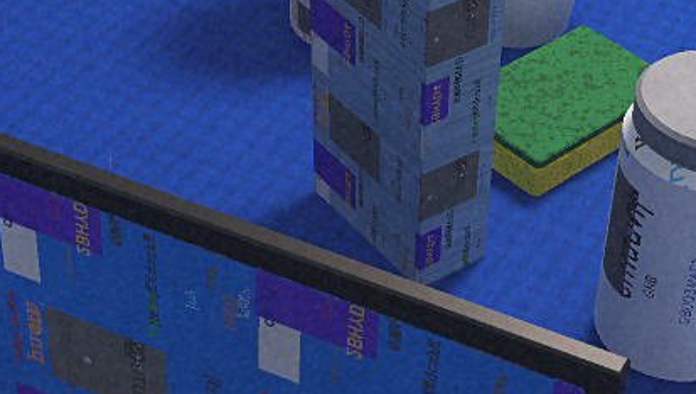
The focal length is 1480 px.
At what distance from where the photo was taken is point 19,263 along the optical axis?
468 millimetres

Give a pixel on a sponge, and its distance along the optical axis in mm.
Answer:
(562, 108), 749 mm

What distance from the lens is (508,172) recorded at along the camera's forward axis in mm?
739

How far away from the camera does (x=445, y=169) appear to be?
2.118 feet

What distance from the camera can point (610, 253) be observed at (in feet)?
2.038

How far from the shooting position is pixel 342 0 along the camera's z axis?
25.22 inches
